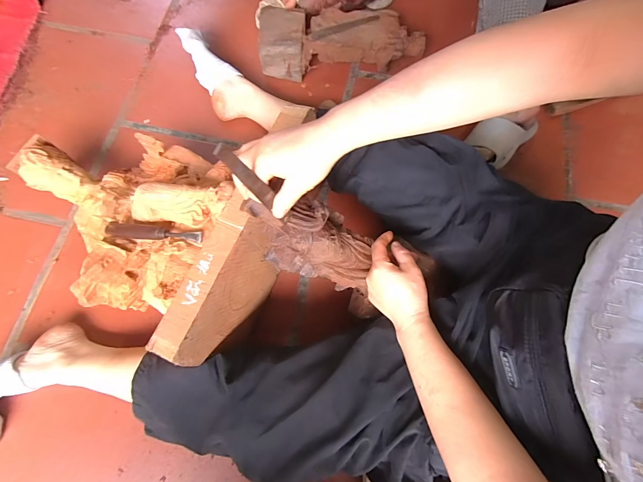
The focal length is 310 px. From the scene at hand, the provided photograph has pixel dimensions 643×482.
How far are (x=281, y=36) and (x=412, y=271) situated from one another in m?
0.595

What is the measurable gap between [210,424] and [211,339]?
0.352ft

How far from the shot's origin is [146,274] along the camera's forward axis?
0.484 metres

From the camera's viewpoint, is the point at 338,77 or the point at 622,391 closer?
the point at 622,391

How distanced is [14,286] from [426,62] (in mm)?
814

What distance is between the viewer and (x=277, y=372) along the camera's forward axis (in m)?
0.418

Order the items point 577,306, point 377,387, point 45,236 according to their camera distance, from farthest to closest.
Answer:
1. point 45,236
2. point 377,387
3. point 577,306

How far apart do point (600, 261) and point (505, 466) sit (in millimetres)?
195

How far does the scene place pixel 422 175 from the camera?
1.639ft

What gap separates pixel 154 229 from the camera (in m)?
0.485

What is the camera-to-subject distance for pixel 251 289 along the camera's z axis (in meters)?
0.520

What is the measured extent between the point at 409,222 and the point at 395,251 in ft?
0.299

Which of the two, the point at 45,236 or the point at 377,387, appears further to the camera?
the point at 45,236

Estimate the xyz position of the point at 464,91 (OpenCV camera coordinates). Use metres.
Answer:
(0.134, -0.139, 0.293)

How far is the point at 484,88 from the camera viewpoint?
289 millimetres

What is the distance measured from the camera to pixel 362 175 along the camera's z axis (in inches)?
20.53

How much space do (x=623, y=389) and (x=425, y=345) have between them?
0.185 meters

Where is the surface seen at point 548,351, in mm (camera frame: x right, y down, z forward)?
(198, 96, 272)

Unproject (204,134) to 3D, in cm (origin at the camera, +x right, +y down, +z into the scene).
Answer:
(-27.5, -25.0, 73.4)

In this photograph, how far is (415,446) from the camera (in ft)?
1.162

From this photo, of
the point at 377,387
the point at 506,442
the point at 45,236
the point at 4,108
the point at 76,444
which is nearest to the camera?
the point at 506,442

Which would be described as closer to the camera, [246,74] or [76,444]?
[76,444]

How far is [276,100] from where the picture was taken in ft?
2.257
